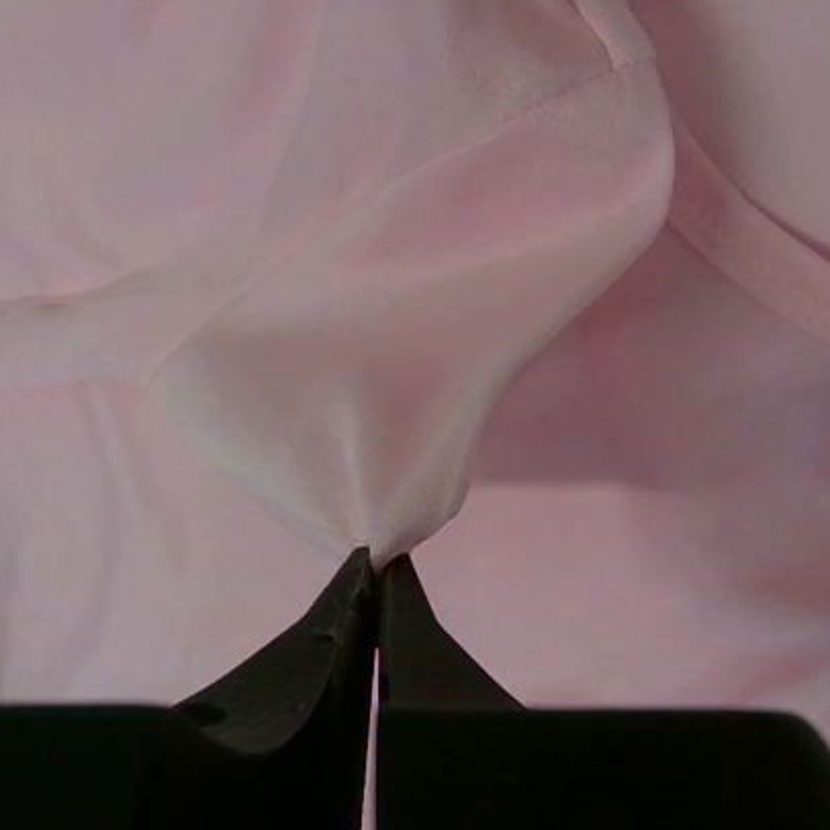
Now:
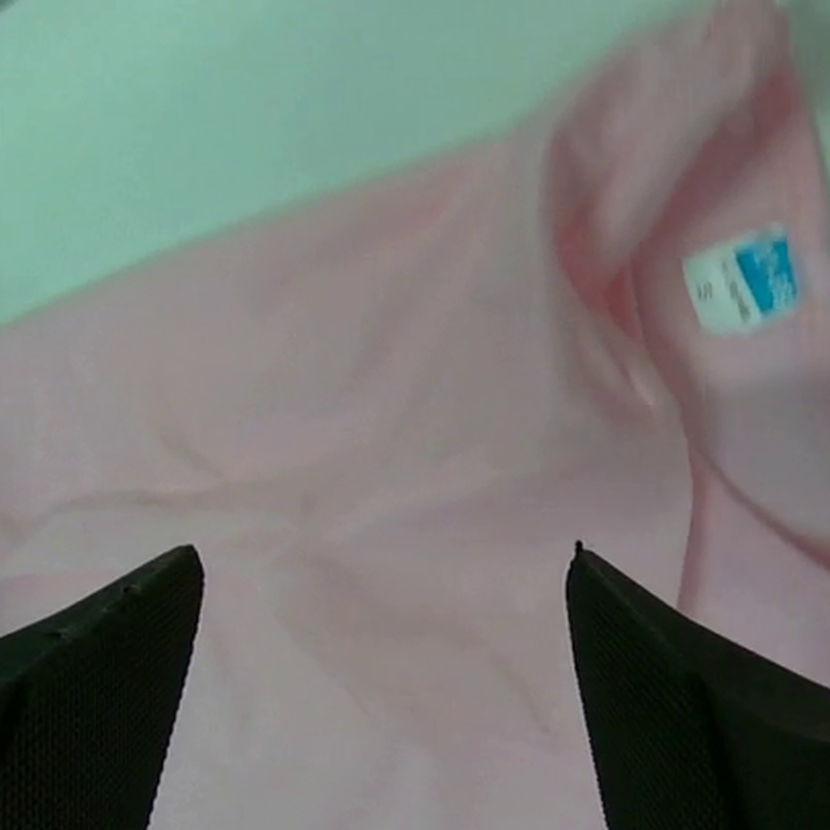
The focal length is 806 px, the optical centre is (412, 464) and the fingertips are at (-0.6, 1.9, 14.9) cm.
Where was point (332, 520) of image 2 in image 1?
[231, 293]
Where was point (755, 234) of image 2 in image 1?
out of view
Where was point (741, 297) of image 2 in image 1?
out of view
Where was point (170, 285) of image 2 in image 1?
[35, 20]
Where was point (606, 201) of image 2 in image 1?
out of view
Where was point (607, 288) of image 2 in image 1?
out of view
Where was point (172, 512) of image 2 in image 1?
[73, 315]
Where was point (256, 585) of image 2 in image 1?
[156, 391]
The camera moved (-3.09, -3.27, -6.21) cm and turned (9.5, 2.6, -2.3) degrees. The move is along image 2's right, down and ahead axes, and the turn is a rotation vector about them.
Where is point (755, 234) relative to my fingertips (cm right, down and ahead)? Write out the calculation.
In image 1: out of view, so can't triangulate
Depth by eye ≈ 22.8 cm
Right of the camera = (x - centre x) × depth / focal length = (755 - 412) × 22.8 / 806 = 9.7 cm
Down from the camera = (y - centre y) × depth / focal length = (234 - 464) × 22.8 / 806 = -6.5 cm
From the fingertips = (right, down, depth) - fingertips = (9.7, -6.5, 22.8) - (-0.6, 1.9, 14.9) = (10.3, -8.4, 7.9) cm
Would the fingertips close on that exact spot? no
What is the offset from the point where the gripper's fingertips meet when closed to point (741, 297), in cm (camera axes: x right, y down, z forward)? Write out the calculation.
In image 1: out of view, so can't triangulate
Depth by eye ≈ 23.2 cm
Right of the camera = (x - centre x) × depth / focal length = (741 - 412) × 23.2 / 806 = 9.5 cm
Down from the camera = (y - centre y) × depth / focal length = (297 - 464) × 23.2 / 806 = -4.8 cm
From the fingertips = (right, down, depth) - fingertips = (9.5, -4.8, 23.2) - (-0.6, 1.9, 14.9) = (10.1, -6.7, 8.3) cm
Would the fingertips close on that exact spot? no
